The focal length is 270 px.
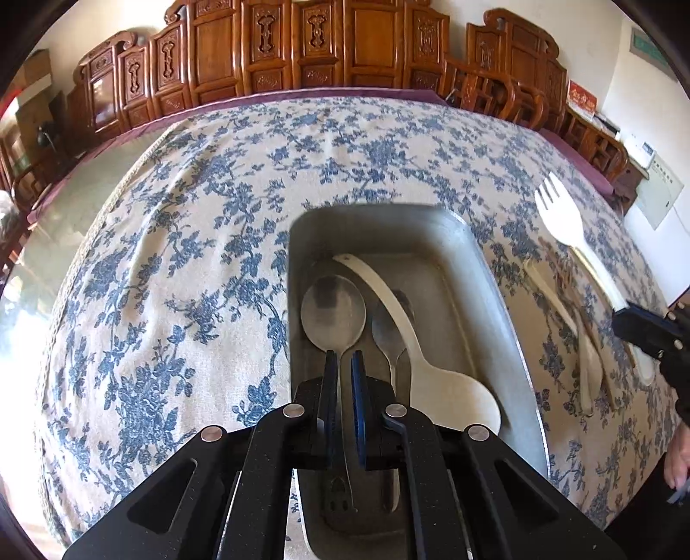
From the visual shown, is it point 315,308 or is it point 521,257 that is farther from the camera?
point 521,257

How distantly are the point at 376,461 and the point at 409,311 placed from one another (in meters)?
0.136

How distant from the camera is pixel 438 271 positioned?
0.211 metres

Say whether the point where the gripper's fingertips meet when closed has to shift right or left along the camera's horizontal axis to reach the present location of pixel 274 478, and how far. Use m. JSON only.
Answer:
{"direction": "left", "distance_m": 0.017}

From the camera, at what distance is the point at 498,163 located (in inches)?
13.64

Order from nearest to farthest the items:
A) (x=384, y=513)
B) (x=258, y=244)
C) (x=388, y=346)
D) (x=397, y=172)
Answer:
(x=384, y=513) → (x=388, y=346) → (x=258, y=244) → (x=397, y=172)

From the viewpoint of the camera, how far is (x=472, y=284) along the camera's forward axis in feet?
0.548

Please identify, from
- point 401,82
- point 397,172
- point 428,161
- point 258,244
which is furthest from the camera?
point 401,82

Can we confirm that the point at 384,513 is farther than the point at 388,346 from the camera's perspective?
No

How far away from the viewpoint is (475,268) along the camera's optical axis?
0.162 meters

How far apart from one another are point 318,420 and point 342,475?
0.275ft

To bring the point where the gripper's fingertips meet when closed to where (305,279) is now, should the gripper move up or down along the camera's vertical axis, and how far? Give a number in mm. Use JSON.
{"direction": "up", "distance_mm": 45}

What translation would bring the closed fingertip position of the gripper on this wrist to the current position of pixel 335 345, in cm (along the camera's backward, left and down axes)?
(-4.2, 0.6, 0.0)

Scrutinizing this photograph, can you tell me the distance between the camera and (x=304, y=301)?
0.185 metres

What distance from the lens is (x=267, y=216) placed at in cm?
24.5

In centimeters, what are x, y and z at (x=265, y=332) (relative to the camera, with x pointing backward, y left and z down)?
(-18.0, 5.6, 2.8)

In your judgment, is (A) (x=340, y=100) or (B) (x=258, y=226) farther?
(A) (x=340, y=100)

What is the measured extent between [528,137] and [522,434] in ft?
2.340

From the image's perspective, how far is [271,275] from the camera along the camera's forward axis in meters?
0.206

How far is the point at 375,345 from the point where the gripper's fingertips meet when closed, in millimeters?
50

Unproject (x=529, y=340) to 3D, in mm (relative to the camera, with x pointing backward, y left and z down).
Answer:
(-180, -155, 40)

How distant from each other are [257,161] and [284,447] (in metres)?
0.339

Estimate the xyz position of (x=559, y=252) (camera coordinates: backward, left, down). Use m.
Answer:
(-0.241, -0.261, -0.050)

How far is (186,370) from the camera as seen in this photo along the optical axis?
161 mm

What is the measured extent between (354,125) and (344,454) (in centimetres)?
44.5

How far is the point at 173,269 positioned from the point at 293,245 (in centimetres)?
13.5

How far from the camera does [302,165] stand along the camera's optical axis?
297 millimetres
